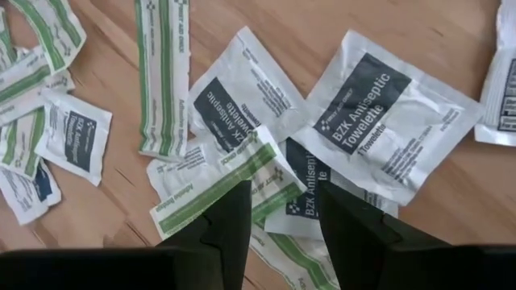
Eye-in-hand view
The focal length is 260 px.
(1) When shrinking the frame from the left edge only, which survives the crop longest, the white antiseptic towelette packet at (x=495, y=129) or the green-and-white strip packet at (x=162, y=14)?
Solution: The white antiseptic towelette packet.
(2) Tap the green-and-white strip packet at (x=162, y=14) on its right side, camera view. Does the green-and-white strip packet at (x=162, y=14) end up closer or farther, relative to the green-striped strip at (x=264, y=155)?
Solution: Farther.
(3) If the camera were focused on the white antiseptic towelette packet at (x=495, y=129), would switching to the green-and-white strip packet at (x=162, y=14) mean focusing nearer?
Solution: No.
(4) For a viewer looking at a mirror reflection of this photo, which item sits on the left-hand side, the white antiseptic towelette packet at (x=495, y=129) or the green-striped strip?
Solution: The white antiseptic towelette packet.
